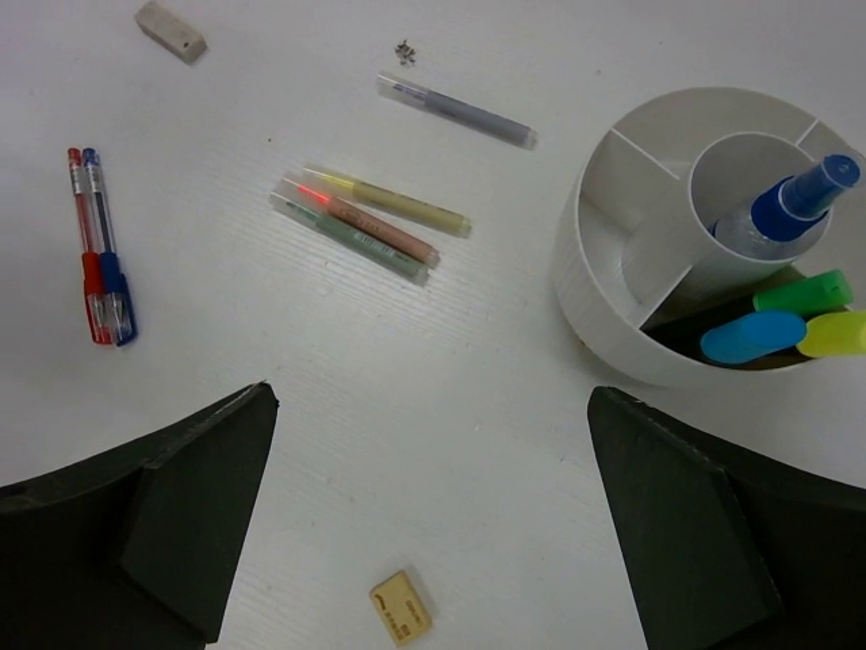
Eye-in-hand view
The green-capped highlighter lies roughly 0.183 meters from the fingertips.
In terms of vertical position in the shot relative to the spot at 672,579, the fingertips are further up.
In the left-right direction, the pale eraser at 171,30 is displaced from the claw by 0.192 meters to the left.
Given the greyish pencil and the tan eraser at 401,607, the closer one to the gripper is the tan eraser.
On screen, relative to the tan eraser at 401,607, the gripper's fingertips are higher.
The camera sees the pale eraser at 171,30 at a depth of 0.389 meters.
